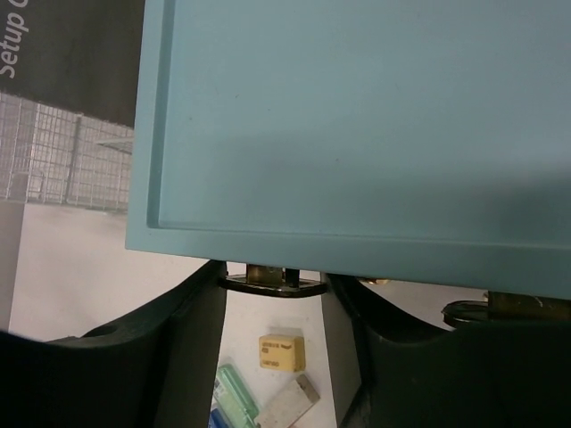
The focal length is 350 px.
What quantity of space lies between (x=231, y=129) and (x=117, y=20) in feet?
0.59

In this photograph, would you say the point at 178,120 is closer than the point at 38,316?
Yes

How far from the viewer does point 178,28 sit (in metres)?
0.12

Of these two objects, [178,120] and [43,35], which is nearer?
[178,120]

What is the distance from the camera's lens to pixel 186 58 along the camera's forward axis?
0.387 feet

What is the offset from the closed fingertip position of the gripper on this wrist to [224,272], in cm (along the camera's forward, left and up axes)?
(-1.4, 1.9, -0.2)

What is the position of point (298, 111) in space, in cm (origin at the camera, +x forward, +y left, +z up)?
(8.7, -0.3, 2.6)

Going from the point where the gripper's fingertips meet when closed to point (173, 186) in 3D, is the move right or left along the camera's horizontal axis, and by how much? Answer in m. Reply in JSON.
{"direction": "left", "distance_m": 0.032}

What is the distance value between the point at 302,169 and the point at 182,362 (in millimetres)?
55

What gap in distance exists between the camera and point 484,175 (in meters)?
0.06

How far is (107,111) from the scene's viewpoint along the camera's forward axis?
23.5 cm

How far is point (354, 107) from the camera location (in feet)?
0.26

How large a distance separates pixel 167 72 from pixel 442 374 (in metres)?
0.12

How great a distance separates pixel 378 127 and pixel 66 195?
31.9 cm

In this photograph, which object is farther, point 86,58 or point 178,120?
point 86,58

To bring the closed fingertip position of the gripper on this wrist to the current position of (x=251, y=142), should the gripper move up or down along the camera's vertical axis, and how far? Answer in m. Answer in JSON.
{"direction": "up", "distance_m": 0.039}

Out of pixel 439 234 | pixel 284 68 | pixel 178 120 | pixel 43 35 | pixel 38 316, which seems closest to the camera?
pixel 439 234

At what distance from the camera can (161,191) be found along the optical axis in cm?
12.0

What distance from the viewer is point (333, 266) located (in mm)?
77

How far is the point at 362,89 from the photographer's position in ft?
0.25

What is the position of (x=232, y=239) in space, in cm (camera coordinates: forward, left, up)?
(9.5, 1.5, -0.6)

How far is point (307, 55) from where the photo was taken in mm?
87

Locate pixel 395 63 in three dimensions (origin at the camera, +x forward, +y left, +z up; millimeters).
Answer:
(73, -23, 32)

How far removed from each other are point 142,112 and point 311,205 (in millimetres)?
82

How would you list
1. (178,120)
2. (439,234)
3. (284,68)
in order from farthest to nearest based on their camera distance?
1. (178,120)
2. (284,68)
3. (439,234)

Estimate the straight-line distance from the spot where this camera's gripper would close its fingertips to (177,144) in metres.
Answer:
0.06

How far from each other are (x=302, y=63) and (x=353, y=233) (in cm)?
4.5
